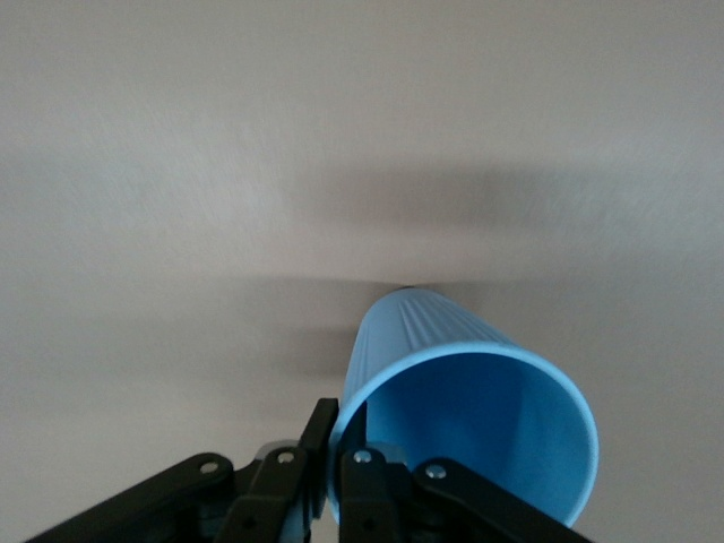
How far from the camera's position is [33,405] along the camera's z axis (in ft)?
0.778

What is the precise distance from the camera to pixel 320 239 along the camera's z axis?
8.85 inches

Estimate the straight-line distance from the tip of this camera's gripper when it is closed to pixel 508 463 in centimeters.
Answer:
6.7

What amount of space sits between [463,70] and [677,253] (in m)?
0.149

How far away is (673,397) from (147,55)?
331 millimetres

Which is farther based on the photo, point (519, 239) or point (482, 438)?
point (519, 239)

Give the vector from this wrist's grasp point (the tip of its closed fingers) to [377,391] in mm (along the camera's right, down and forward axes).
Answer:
(16, -2, 65)

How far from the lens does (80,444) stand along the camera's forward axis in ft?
0.795

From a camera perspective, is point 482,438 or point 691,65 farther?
point 691,65

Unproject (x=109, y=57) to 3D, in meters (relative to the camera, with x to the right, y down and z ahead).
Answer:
(-0.121, -0.104, 0.206)

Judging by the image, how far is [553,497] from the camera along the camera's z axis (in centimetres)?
14.6

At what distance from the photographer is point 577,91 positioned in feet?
0.704

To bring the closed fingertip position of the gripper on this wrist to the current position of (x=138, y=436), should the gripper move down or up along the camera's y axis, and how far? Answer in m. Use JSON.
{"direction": "down", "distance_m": 0.027}

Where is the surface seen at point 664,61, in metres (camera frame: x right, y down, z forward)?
(0.147, -0.105, 0.213)

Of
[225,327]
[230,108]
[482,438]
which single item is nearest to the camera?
[482,438]

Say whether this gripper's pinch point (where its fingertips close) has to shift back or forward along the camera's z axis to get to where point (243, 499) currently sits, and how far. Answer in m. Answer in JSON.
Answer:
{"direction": "back", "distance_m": 0.070}

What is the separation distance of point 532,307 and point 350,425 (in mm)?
141

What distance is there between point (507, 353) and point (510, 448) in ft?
0.249

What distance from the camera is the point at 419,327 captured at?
0.148 metres

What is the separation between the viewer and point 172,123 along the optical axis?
0.212m

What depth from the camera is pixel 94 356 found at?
9.18 inches

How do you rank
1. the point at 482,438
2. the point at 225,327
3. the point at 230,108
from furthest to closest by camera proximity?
the point at 225,327 → the point at 230,108 → the point at 482,438

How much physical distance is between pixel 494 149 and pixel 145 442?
0.246 meters

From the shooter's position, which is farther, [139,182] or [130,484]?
[130,484]

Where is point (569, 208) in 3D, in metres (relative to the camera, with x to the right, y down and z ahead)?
(0.105, -0.035, 0.226)

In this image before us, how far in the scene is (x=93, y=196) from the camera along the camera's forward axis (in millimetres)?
217

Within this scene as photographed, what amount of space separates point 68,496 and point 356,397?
228 mm
